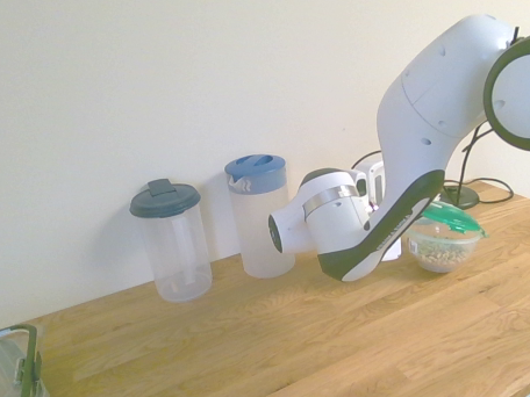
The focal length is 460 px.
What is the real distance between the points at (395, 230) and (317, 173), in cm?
17.3
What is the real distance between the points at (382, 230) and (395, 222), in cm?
2.4
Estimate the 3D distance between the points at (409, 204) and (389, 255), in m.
0.340
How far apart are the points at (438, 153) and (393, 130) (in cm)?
6.0
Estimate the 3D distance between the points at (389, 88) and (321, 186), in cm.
21.1
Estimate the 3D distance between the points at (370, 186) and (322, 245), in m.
0.183
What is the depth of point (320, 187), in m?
0.707
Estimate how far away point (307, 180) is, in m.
0.729
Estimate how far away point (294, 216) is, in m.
0.737
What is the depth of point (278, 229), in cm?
75.4
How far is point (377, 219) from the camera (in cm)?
61.6
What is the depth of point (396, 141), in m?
0.542
